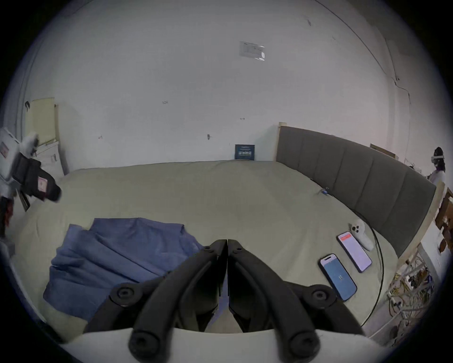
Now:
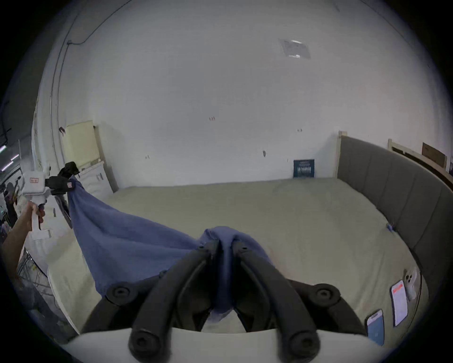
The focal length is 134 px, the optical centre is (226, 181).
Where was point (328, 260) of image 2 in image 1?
[263, 211]
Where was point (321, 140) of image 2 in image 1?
[262, 129]
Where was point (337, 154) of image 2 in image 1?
[276, 142]
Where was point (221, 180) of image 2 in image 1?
[167, 160]
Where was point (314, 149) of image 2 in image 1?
[255, 136]
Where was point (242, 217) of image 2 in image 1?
[184, 184]
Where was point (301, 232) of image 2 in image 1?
[236, 193]
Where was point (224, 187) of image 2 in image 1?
[170, 164]
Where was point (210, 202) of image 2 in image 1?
[156, 175]
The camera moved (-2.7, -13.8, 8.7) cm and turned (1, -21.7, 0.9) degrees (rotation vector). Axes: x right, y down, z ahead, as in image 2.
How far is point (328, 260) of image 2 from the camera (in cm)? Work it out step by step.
In image 1: (263, 211)
Lens distortion: too large to triangulate
Estimated depth ≈ 29.6 cm
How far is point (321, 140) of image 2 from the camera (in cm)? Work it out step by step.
In image 1: (262, 129)
Lens distortion: too large to triangulate
Estimated depth ≈ 80.7 cm
